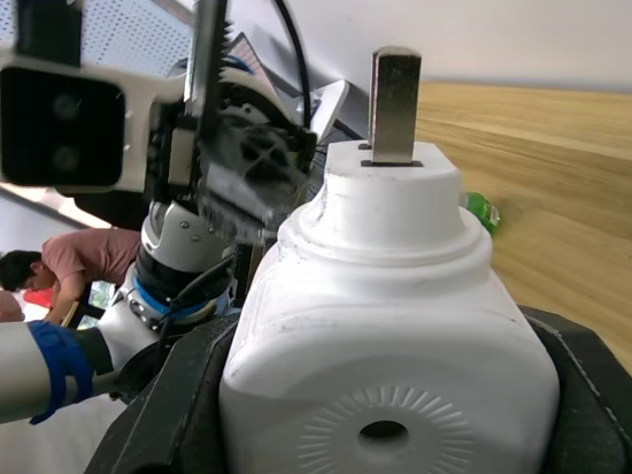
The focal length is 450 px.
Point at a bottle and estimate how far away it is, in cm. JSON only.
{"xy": [388, 390], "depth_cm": 7.0}
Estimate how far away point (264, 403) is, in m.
0.070
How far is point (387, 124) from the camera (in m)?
0.073
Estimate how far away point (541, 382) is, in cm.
6.9
